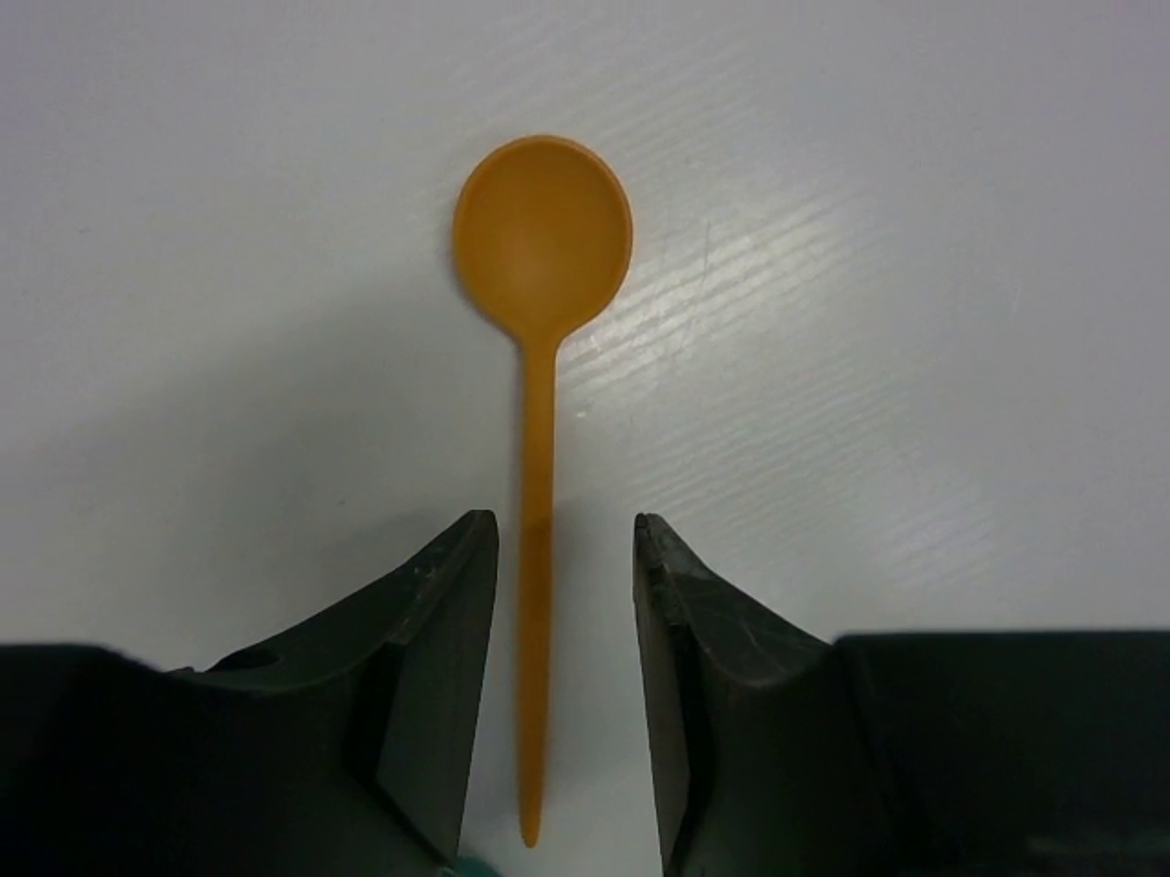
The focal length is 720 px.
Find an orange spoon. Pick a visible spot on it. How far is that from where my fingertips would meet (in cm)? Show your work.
Where the fingertips would meet: pixel (561, 527), depth ≈ 14.9 cm
Orange spoon: pixel (543, 227), depth ≈ 16.0 cm
Ahead = object depth - fingertip depth = 16.0 - 14.9 = 1.1 cm
Right of the fingertips ≈ -0.4 cm
Down from the fingertips ≈ -6.6 cm
Distance = √(ahead² + right² + down²) = √(1.1² + (-0.4)² + (-6.6)²) = 6.7 cm
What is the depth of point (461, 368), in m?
0.167
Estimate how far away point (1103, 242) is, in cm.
18.2
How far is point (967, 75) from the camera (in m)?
0.173
